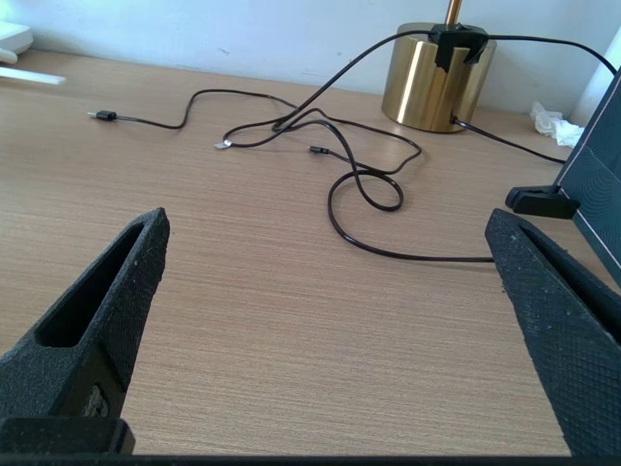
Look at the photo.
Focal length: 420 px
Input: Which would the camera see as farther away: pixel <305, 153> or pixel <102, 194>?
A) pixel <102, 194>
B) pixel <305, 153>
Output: B
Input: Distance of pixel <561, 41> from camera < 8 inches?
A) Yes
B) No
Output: B
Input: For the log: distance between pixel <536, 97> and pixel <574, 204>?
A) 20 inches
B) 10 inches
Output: B
